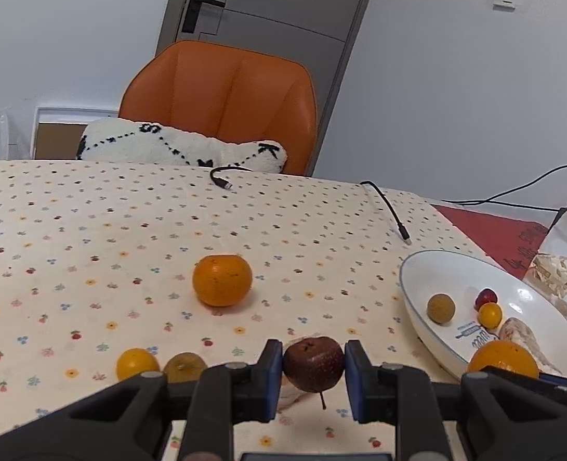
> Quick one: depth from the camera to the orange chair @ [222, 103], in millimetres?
Approximately 920 mm
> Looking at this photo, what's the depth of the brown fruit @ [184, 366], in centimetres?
Approximately 19.5 cm
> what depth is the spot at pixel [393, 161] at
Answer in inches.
Approximately 57.0 in
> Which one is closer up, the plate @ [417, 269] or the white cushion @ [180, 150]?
The plate
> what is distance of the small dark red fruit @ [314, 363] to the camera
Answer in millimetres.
Approximately 139 mm
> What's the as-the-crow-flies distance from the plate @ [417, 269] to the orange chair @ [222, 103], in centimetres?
Approximately 73.1 cm
